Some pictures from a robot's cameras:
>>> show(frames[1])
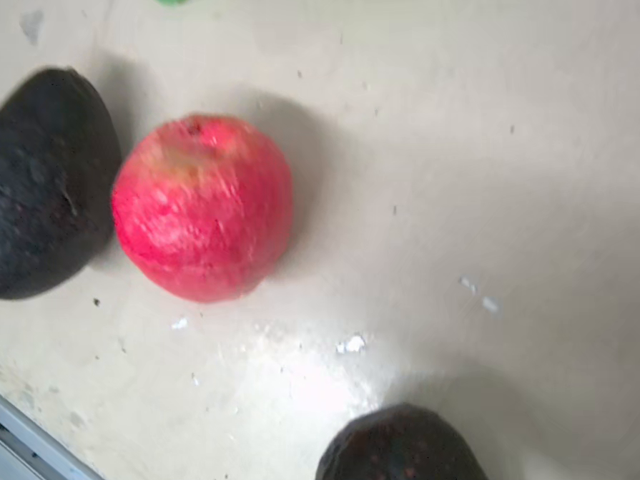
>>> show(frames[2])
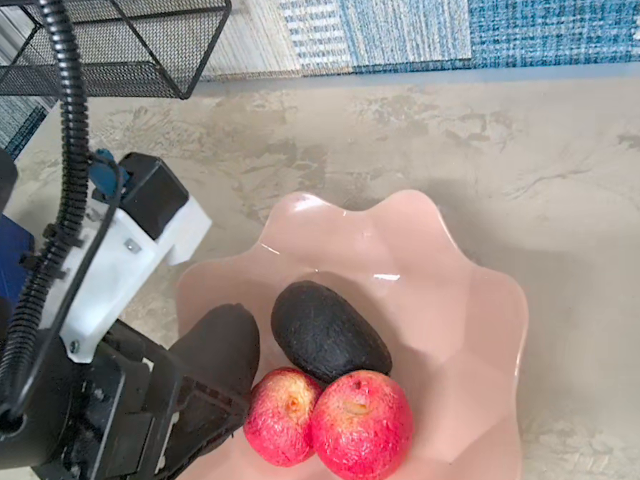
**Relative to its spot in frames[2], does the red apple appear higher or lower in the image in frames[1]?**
higher

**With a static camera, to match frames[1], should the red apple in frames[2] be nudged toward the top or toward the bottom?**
toward the top

